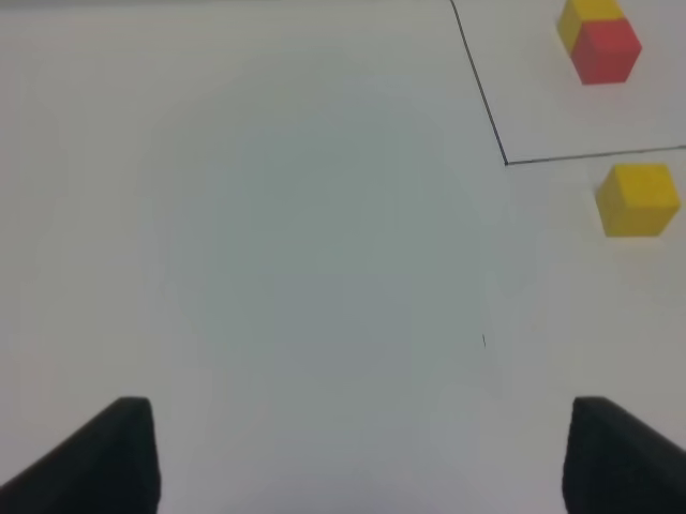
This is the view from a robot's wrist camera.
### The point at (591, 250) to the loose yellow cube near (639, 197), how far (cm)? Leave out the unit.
4.1

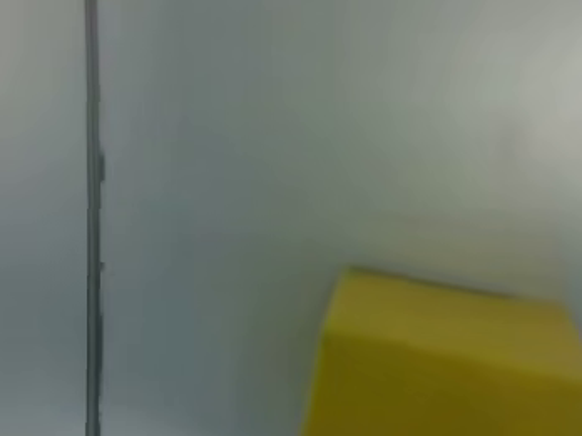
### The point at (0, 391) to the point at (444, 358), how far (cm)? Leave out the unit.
9.5

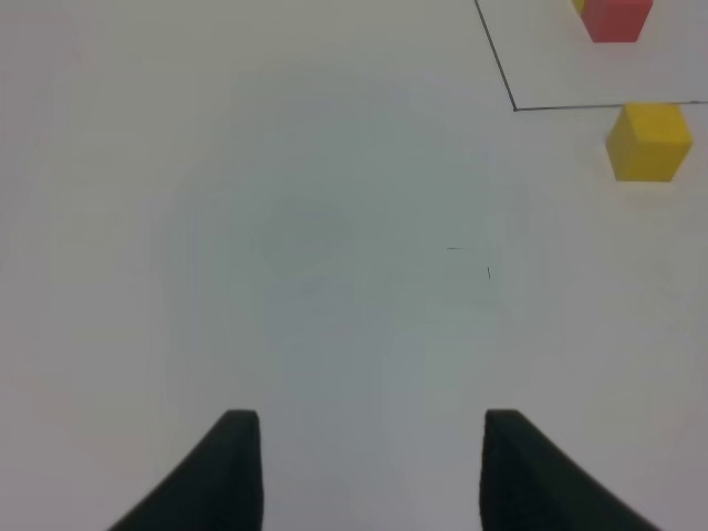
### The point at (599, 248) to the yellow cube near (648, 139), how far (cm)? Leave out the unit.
7.3

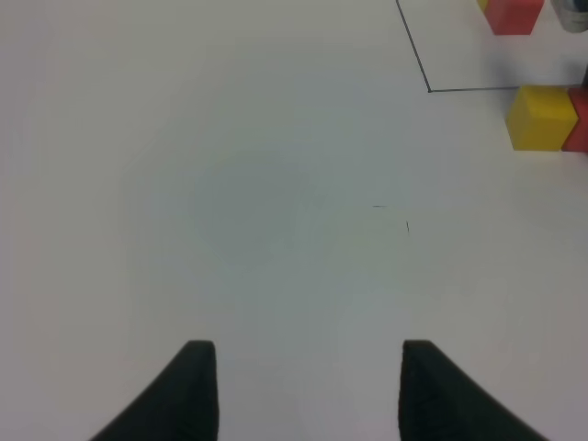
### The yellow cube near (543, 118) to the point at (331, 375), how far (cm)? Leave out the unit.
23.3

